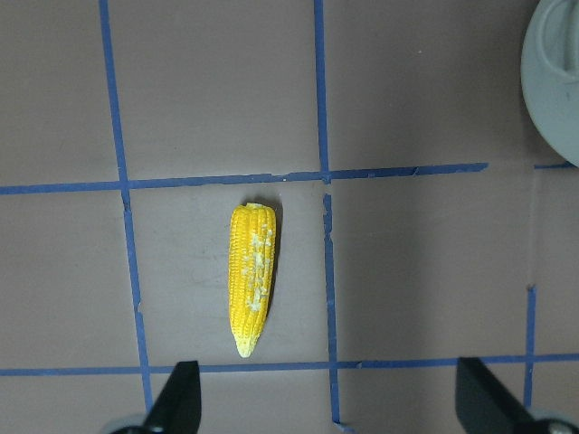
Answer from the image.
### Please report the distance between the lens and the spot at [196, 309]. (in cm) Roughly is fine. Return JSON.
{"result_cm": 52}

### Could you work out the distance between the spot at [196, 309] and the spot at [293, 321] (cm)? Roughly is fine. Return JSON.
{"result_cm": 12}

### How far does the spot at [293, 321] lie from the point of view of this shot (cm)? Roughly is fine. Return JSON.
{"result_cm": 51}

